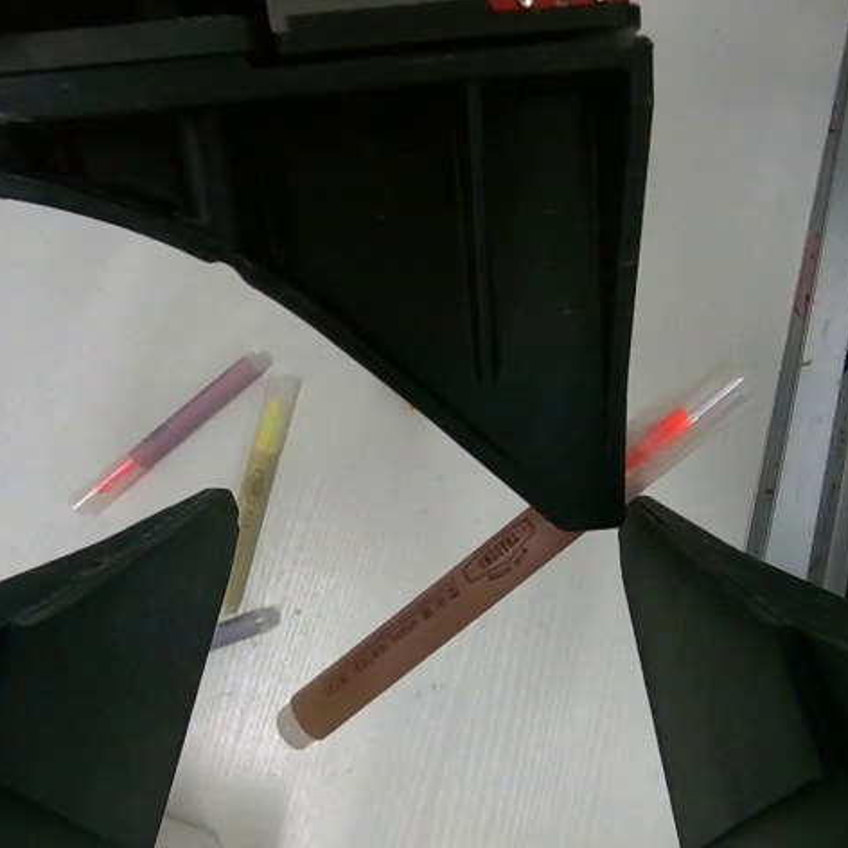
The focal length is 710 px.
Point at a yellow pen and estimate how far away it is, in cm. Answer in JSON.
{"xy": [282, 388], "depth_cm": 35.4}
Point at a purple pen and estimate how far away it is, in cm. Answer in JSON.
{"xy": [250, 367], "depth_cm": 35.7}
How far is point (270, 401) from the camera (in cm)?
35.4
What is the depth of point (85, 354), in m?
0.370
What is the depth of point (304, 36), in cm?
8.7
